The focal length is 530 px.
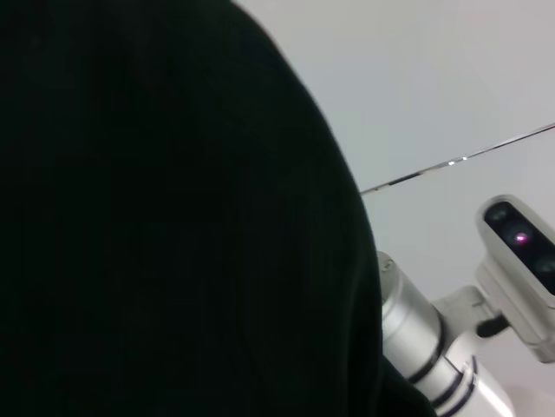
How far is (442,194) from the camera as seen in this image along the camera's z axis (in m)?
0.671

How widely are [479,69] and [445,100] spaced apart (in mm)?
53

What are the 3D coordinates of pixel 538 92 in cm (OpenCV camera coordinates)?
(31.9, -14.2, 63.7)

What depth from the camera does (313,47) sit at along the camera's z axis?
0.708 m

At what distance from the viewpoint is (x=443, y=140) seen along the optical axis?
0.668 m

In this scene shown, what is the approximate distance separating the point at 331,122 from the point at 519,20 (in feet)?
0.825

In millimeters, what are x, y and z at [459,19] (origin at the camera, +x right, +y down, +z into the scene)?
(231, -236, 657)

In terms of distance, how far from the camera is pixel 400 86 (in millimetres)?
679

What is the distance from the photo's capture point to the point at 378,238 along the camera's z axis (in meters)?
0.693

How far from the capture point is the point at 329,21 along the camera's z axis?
0.700m

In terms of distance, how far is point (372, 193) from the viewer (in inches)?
27.34

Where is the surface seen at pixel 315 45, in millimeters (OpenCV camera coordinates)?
(58, -221, 707)

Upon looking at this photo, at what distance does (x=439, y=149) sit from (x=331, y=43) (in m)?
0.198

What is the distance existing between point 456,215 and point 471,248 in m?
0.045

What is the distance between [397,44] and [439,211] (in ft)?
0.718

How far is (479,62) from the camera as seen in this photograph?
2.141 feet

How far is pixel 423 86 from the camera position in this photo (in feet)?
2.202

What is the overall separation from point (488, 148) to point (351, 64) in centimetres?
20.3
